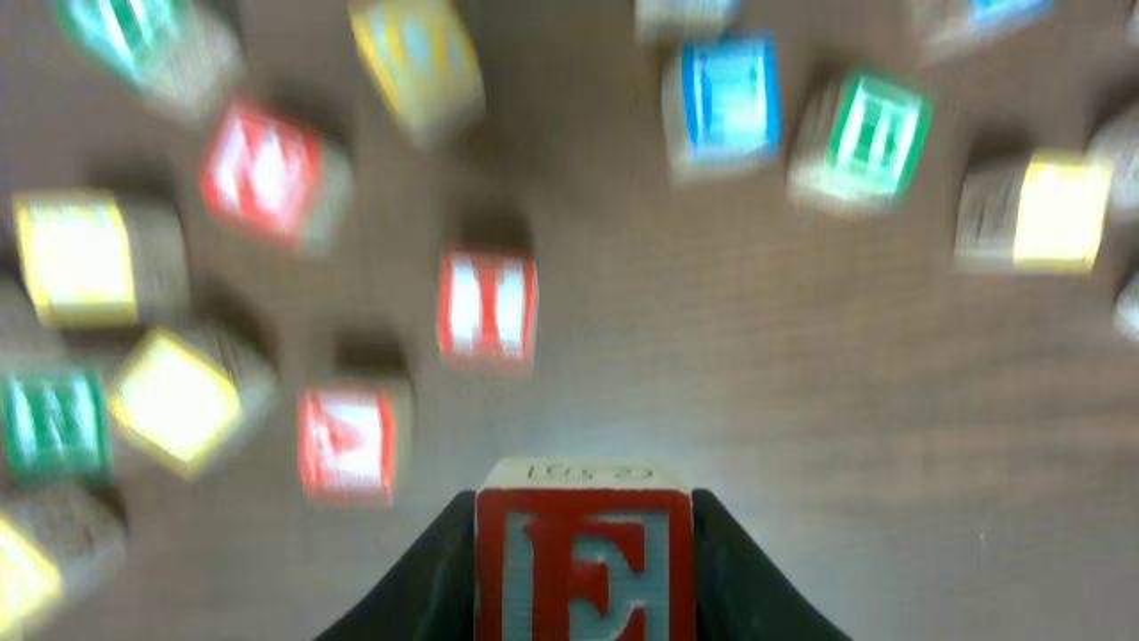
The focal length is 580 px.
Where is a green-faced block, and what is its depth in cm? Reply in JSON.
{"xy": [57, 435], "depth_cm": 17.6}
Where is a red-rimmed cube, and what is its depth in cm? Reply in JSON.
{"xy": [488, 291], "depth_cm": 17.9}
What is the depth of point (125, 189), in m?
0.201
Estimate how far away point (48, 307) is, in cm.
17.5
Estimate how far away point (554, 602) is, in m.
0.073
